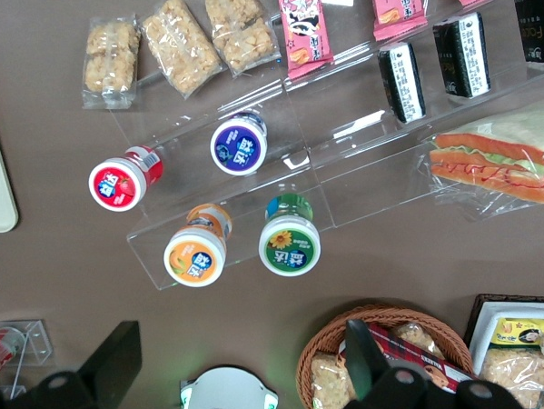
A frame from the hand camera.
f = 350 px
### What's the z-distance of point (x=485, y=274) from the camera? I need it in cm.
57.5 centimeters

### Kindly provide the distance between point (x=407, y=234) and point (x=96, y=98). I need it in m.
0.489 meters

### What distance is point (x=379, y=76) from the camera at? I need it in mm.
469 millimeters

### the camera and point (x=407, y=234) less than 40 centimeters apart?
No

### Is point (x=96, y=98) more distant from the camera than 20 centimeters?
Yes

